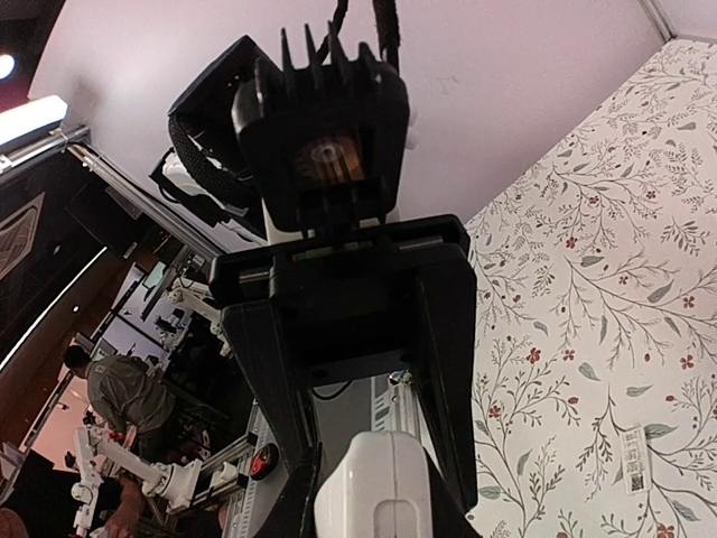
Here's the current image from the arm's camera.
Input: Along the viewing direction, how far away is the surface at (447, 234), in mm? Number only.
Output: 147
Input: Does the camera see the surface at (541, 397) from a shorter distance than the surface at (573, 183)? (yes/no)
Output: yes
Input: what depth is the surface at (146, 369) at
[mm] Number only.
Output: 2631
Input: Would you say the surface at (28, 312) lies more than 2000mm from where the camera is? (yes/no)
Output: yes
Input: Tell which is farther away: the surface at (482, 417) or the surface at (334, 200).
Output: surface at (482, 417)
